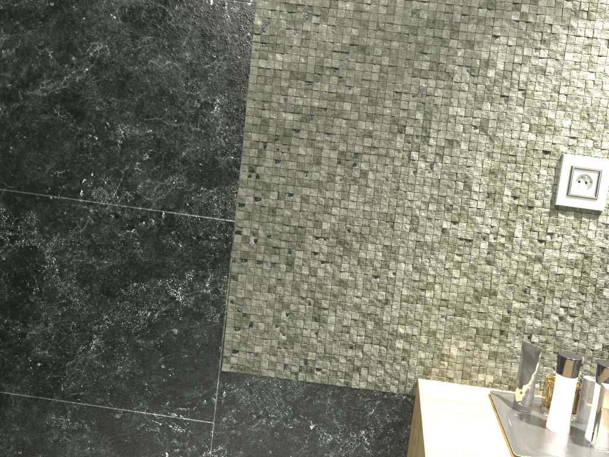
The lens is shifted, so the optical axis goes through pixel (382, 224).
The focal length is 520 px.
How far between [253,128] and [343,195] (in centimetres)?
29

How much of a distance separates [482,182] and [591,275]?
14.4 inches

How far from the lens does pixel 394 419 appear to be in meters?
1.38

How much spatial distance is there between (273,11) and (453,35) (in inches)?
17.8

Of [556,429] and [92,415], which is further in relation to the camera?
[92,415]

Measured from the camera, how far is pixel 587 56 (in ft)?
4.20

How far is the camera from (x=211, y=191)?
1.35 m

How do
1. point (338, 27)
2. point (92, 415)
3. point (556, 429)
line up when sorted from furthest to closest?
point (92, 415)
point (338, 27)
point (556, 429)

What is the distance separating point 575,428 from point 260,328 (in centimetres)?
81

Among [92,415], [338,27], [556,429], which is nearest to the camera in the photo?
[556,429]

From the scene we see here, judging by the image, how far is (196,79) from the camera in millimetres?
1321

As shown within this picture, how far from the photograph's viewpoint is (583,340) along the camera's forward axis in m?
1.34

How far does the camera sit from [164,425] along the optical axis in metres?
1.40

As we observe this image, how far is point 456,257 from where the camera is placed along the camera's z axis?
1338mm

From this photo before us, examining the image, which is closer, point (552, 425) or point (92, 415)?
point (552, 425)

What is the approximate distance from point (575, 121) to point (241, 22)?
0.87m

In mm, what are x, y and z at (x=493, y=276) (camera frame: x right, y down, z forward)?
(287, 133, 1338)

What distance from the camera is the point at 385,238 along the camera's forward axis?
1339 mm

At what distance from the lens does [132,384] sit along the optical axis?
1.40m

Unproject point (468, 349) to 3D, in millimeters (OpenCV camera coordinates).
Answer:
(224, 326, 1357)

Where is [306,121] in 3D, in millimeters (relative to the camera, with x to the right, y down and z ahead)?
(-192, -261, 1320)

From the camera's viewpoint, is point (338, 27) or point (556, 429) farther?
point (338, 27)

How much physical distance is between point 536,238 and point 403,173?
0.38 metres
